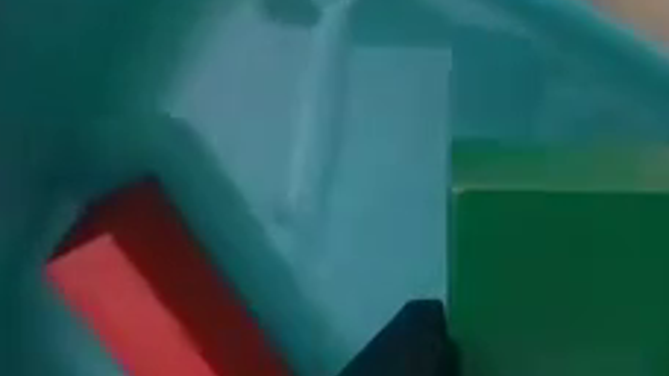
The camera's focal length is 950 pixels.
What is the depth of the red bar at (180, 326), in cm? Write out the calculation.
Actual size ≈ 2.4 cm
Endpoints: (124, 370), (228, 289)
Size in pixels = √((228 − 124)² + (370 − 289)²) = 132 px
Depth = focal length × actual size / size in pixels = 950 × 2.4 / 132 = 17.3 cm
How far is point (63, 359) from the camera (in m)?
0.190
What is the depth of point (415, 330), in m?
0.094
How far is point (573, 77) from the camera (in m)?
0.171
